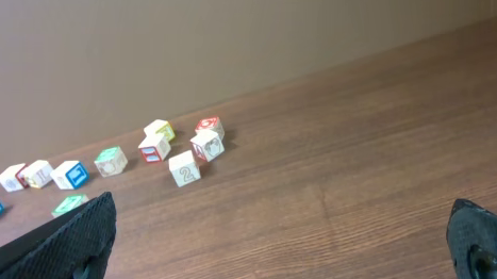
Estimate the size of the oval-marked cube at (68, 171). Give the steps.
Actual span ≈ 4.0 cm
Edges: (62, 164), (79, 186)
Apparent span = √((79 − 62)² + (186 − 164)²) = 28 px
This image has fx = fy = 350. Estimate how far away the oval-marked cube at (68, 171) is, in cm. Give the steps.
Distance = focal length × actual span ÷ apparent span = 350 × 4.0 ÷ 28 = 50.0 cm
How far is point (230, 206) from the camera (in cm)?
38.1
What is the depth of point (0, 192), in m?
0.554
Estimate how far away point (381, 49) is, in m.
0.645
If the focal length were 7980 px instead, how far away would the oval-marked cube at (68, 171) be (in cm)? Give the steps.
Distance = focal length × actual span ÷ apparent span = 7980 × 4.0 ÷ 28 = 1140.0 cm
